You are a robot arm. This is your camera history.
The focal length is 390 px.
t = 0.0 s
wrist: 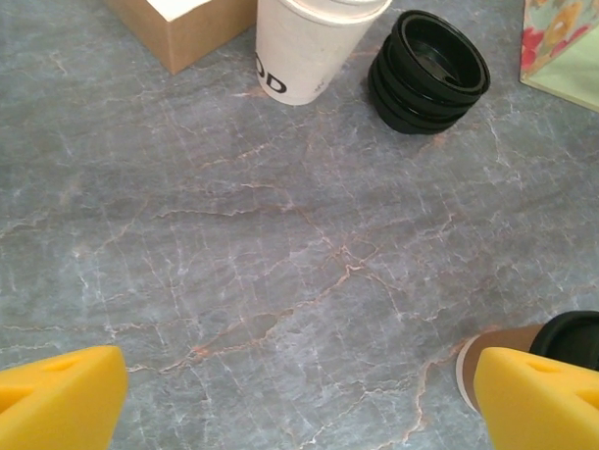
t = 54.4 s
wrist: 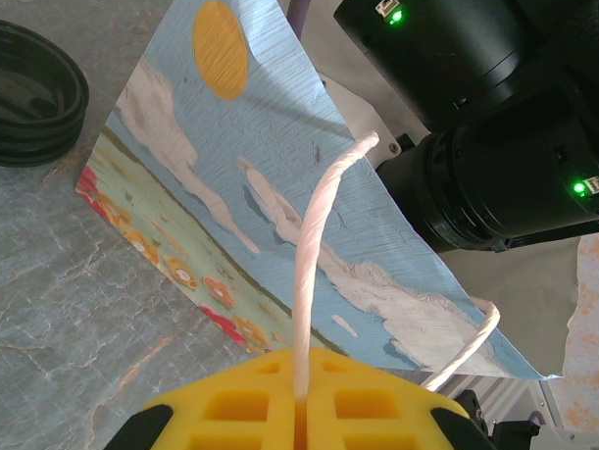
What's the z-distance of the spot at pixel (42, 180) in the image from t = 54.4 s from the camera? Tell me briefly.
About 11.6 in from the camera.
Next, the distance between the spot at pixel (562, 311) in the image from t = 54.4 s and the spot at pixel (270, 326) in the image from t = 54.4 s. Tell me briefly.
I'd say 6.9 in.
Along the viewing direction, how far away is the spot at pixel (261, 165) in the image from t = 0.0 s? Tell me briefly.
About 12.0 in from the camera.
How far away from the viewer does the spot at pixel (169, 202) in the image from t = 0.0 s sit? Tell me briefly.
Approximately 11.0 in.
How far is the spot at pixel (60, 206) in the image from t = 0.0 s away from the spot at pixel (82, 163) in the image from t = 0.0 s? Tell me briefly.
Around 1.4 in.
